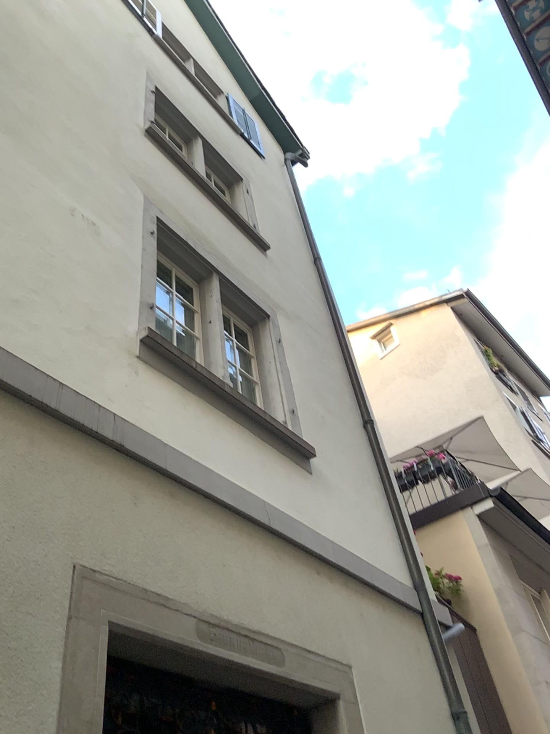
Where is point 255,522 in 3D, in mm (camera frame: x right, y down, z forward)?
(-124, 917, 3602)

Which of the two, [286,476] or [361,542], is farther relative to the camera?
[361,542]

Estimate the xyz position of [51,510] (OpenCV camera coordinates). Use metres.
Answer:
(-0.90, 0.58, 2.46)

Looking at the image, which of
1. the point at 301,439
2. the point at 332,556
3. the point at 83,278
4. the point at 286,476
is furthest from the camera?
the point at 301,439

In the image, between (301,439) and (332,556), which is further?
(301,439)

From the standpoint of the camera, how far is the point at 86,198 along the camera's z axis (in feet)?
13.4

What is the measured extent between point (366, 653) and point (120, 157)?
4.02 meters

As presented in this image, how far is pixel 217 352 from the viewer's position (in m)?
4.89

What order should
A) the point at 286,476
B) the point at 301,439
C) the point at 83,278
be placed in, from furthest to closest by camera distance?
the point at 301,439
the point at 286,476
the point at 83,278

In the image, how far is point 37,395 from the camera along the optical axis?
8.75 ft

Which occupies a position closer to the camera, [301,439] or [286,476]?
[286,476]

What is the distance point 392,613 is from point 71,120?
4282mm

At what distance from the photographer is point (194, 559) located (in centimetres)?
301

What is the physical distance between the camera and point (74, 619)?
2283 mm

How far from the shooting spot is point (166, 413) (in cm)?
353

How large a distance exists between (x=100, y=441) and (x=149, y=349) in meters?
0.91

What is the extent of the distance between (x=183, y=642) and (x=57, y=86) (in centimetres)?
401

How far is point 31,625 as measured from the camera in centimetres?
213

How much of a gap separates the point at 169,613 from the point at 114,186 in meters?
3.10

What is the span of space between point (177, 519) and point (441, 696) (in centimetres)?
270

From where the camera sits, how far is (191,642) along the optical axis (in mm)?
2717

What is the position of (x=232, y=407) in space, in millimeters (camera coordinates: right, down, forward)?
(-301, 286, 4195)

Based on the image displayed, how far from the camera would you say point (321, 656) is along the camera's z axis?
3439mm
